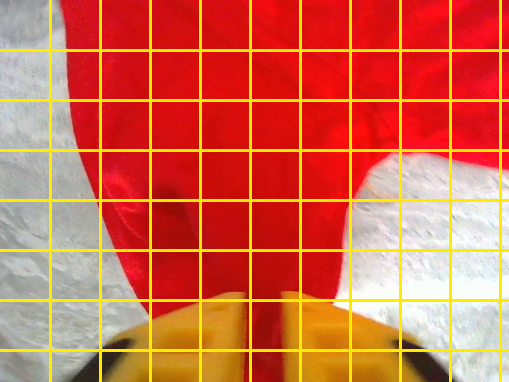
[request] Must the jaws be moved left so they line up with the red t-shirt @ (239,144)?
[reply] Yes
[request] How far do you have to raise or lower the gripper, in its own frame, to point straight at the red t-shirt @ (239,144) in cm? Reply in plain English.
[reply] Measured in the wrist cam image, the red t-shirt @ (239,144)'s vertical distance from the end effector's aim line is 2.5 cm up.
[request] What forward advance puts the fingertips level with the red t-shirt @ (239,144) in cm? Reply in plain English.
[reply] The remaining forward travel before the fingers are even with the red t-shirt @ (239,144) is 8.4 cm.
